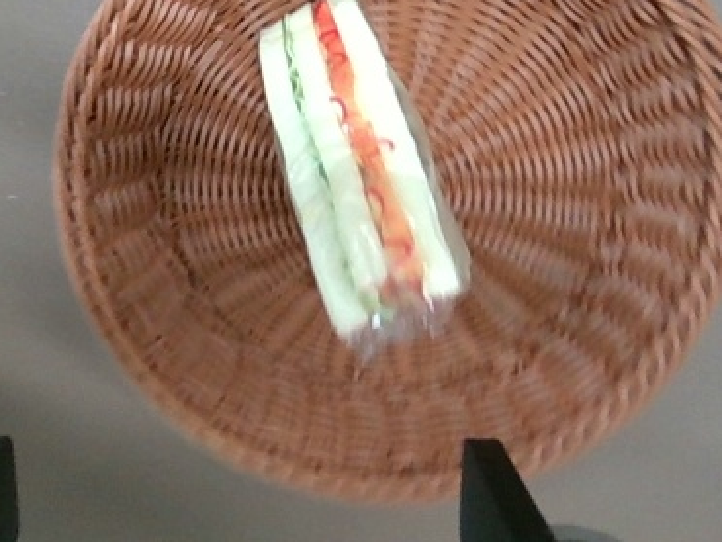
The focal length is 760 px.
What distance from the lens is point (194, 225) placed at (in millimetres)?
371

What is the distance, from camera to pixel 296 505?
1.449ft

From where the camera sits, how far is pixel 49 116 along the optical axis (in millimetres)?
364

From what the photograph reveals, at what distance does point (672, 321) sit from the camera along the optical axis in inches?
13.60

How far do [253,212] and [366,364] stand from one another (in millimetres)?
100

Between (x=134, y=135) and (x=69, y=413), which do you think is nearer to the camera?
(x=134, y=135)

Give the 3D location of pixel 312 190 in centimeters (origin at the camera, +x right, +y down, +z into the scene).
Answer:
(-1.8, -3.0, 27.8)

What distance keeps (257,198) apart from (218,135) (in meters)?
0.036

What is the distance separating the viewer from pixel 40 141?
0.368 meters

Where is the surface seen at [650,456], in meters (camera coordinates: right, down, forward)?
(0.156, 0.100, 0.435)

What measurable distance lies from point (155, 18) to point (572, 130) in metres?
0.195

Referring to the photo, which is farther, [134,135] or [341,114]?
[134,135]

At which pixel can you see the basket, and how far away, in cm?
(587, 102), 35.3 cm

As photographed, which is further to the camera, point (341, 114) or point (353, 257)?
point (341, 114)

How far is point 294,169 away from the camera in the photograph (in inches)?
11.21

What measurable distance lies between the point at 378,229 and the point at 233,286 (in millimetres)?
140

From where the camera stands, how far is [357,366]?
40.0 cm

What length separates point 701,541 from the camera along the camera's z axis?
45.4 cm

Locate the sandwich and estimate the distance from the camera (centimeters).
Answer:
(359,161), 27.3 centimeters
